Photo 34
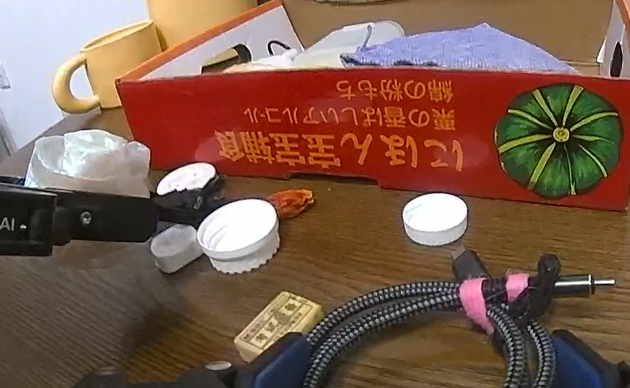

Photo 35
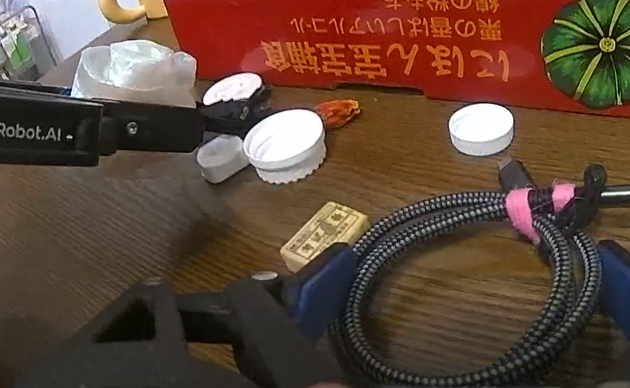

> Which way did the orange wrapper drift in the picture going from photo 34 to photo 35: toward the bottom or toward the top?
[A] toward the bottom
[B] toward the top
[B]
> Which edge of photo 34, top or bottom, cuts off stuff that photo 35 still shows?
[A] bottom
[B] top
[A]
